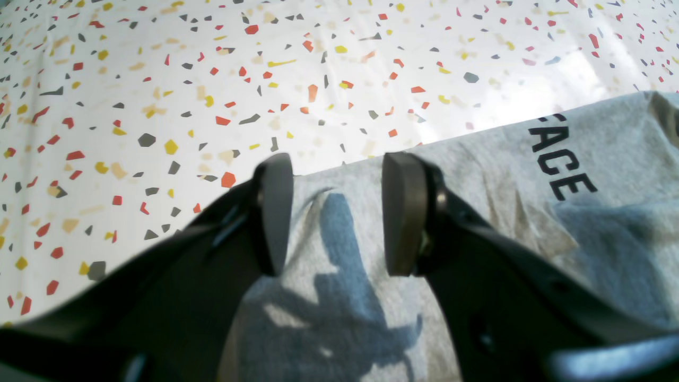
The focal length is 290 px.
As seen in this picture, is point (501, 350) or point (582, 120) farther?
point (582, 120)

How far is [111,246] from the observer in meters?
0.217

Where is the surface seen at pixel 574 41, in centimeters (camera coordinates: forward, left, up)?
(29.2, -23.5, 15.7)

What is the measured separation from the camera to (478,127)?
255 millimetres

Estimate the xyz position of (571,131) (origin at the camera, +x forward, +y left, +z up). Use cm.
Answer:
(25.1, -19.9, 5.5)

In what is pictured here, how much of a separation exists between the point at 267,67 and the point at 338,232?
17.7 cm

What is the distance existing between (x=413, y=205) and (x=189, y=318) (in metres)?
0.064

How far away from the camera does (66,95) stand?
0.260 m

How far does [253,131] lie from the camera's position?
25.3cm

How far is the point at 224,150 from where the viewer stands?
246 millimetres

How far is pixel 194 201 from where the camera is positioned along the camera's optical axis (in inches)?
9.07

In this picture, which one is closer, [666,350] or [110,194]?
[666,350]

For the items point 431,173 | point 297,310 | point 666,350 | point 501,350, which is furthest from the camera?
point 297,310

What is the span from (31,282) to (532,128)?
0.414 metres

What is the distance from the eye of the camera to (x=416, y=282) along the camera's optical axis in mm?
208

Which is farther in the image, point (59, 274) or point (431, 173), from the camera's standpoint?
point (59, 274)

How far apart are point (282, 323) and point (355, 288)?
0.054 m

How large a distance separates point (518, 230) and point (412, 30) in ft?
0.718

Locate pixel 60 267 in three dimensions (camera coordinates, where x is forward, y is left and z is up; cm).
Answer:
(20.9, 21.0, -5.4)

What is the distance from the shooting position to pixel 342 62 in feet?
0.917

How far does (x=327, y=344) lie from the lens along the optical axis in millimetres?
190

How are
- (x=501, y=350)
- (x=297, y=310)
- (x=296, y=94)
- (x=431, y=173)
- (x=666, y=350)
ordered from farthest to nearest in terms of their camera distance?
(x=296, y=94) > (x=297, y=310) > (x=431, y=173) > (x=501, y=350) > (x=666, y=350)

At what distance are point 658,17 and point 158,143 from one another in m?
0.532
